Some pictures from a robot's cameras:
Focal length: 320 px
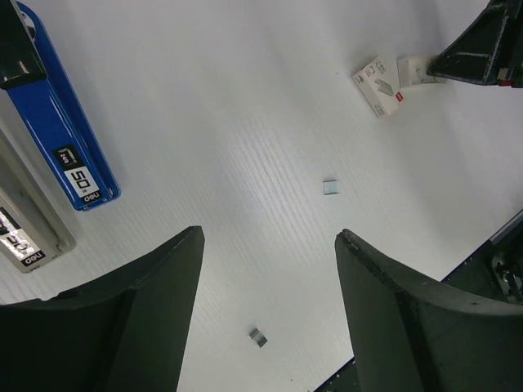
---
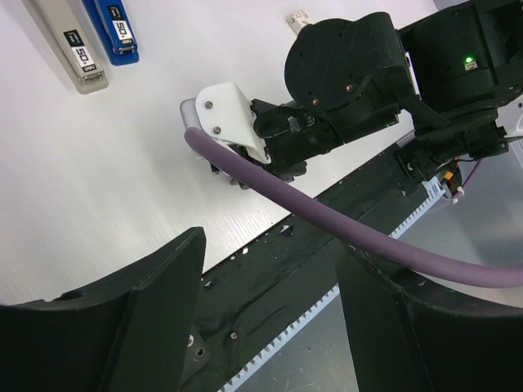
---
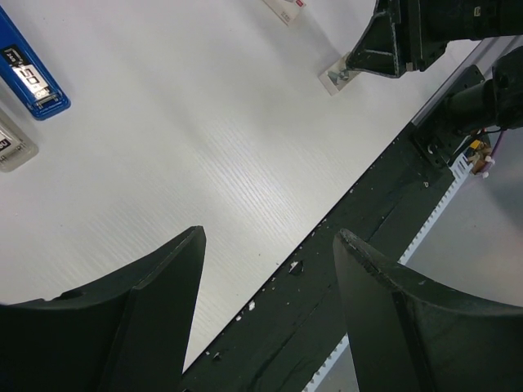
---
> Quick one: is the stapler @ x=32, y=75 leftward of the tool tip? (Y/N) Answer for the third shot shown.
Y
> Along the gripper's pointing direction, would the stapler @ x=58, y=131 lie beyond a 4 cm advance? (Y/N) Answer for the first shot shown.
Y
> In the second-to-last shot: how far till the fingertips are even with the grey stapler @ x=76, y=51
22.7 cm
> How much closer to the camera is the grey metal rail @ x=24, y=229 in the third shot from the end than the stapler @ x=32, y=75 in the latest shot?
5.0 cm
